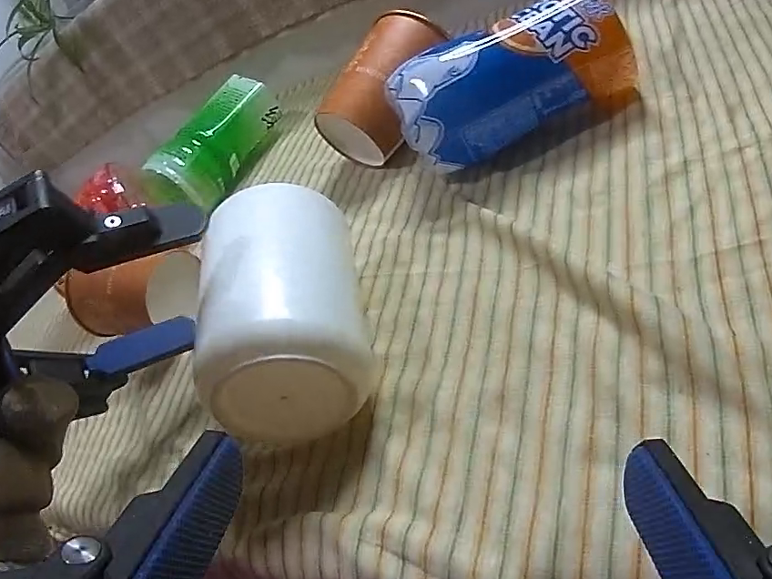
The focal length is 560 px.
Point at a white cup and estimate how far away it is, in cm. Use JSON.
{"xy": [284, 365], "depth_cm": 18.7}
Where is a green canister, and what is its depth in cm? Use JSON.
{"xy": [198, 167], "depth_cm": 38.4}
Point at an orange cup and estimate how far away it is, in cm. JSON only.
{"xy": [355, 118], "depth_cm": 31.2}
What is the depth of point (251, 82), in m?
0.42
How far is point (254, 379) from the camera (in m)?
0.19
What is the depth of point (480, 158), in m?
0.29
